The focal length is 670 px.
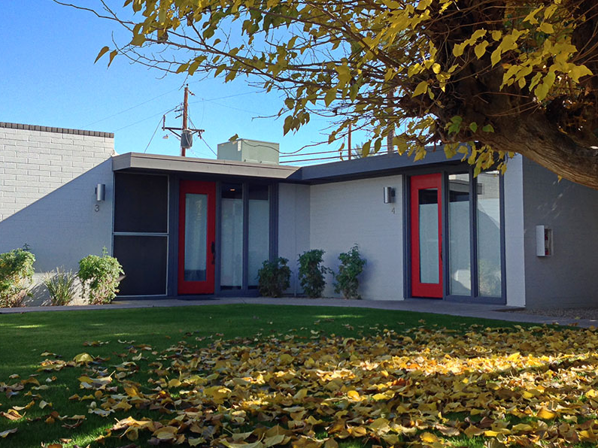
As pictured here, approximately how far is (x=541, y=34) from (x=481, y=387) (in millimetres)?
2754

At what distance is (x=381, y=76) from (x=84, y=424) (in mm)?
3515

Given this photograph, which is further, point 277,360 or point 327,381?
point 277,360

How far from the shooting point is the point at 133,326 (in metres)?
8.25

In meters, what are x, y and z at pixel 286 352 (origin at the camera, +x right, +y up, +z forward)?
(-0.11, -1.13, 5.93)

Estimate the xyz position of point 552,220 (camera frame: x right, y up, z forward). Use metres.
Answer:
(4.36, 0.06, 11.47)

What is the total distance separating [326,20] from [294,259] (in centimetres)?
1090

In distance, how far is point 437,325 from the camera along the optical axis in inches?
321

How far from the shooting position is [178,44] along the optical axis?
4693 mm

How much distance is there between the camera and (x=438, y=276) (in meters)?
12.7

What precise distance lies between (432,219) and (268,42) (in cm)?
826

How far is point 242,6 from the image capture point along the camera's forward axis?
4414mm

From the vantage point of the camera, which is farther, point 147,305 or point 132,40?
point 147,305

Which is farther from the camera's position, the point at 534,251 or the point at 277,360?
the point at 534,251

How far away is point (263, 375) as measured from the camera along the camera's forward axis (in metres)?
4.71

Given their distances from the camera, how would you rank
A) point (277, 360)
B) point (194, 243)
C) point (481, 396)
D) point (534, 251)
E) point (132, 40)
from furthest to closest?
point (194, 243) → point (534, 251) → point (277, 360) → point (481, 396) → point (132, 40)

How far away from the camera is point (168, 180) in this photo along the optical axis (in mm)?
14152

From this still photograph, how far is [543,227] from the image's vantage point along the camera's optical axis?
11.2 meters

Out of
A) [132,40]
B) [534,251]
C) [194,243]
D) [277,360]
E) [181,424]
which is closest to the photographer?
[132,40]

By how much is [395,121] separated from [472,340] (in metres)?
2.40

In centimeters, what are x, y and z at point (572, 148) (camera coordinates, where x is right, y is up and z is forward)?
(226, 63, 549)

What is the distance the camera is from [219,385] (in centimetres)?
444

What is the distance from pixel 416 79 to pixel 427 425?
2.86 metres
